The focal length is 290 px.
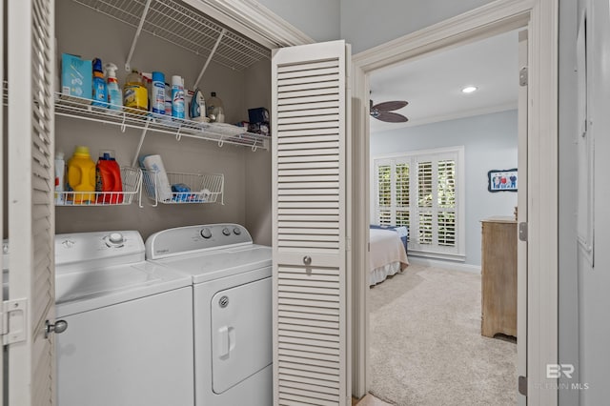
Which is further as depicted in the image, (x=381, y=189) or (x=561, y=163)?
(x=381, y=189)

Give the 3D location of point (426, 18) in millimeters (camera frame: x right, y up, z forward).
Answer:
(635, 964, 1525)

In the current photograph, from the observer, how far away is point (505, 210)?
465cm

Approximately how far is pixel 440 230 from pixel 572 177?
4311mm

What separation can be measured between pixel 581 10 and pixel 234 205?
2.02 meters

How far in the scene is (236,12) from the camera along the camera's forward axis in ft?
4.37

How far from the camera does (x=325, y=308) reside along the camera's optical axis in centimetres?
148

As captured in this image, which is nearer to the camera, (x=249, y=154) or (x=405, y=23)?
(x=405, y=23)

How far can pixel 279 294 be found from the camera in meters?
1.54

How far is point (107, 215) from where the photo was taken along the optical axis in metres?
1.60

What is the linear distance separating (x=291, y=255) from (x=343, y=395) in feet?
2.41

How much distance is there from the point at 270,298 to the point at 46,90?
4.14 ft

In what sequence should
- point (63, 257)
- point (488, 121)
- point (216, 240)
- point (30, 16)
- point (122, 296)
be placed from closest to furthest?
point (30, 16) < point (122, 296) < point (63, 257) < point (216, 240) < point (488, 121)

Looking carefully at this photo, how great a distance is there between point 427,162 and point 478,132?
92 centimetres

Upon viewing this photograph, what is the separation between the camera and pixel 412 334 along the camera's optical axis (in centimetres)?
267

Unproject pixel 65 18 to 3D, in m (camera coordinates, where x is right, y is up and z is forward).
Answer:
(-1.17, 0.90, 1.43)

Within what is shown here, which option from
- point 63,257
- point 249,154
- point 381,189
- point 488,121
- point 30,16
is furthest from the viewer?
point 381,189

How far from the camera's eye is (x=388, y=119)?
396 centimetres

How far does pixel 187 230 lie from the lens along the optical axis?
5.67 feet

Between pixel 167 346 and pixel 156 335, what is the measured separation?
2.7 inches

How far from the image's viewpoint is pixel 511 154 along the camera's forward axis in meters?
4.54

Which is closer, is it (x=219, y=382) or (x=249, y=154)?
(x=219, y=382)

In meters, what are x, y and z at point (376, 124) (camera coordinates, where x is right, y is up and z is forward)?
(1.38, 1.51, 5.60)
